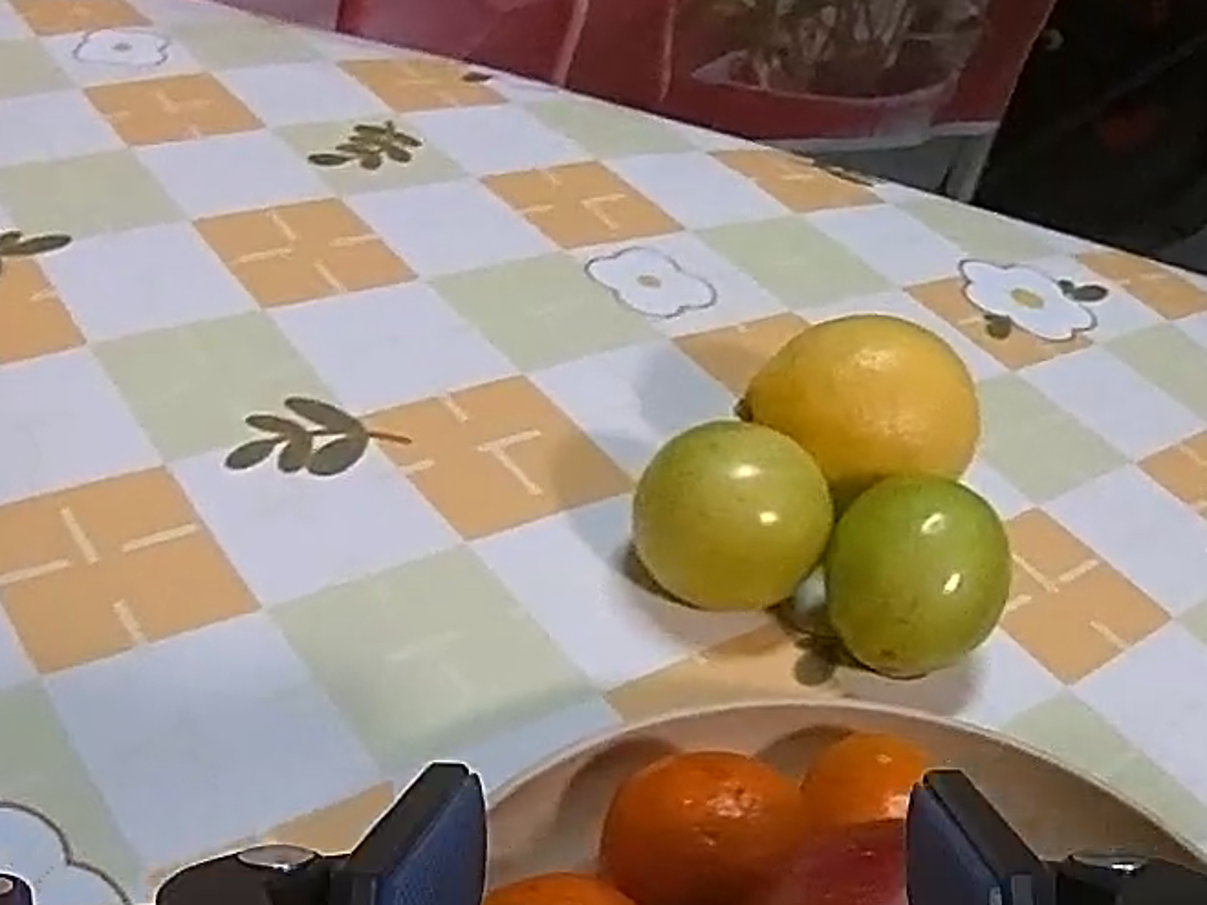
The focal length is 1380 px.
From the viewpoint of the camera, is the yellow-green fruit at pixel 731,504 to the right or left of the exercise bike at pixel 1158,125? left
For the lemon at pixel 863,389 to end up at the exercise bike at pixel 1158,125, does it shift right or left? right
Is the yellow-green fruit at pixel 731,504 too wide for gripper fingers that max out at 0.02 m? yep
